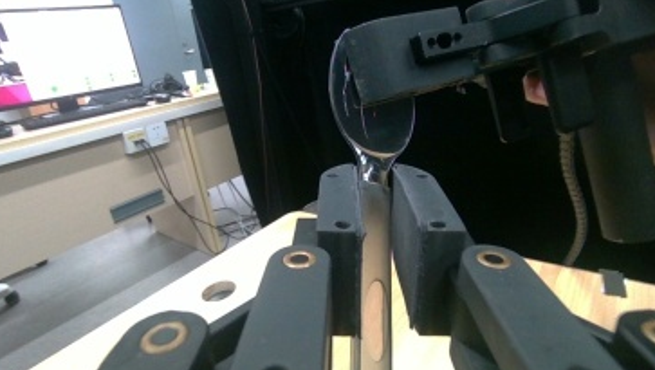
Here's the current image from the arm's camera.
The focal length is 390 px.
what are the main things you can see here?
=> spoon, black grippers, monitor, keyboard, desk, cables
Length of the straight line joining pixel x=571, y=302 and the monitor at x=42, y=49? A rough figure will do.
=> They're about 191 cm apart.
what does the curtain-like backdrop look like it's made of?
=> it looks like it's made of dark fabric.
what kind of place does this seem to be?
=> an office or robotics lab
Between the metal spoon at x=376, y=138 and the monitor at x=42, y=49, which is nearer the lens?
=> The metal spoon is closest.
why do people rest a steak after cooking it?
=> so it keeps its juices
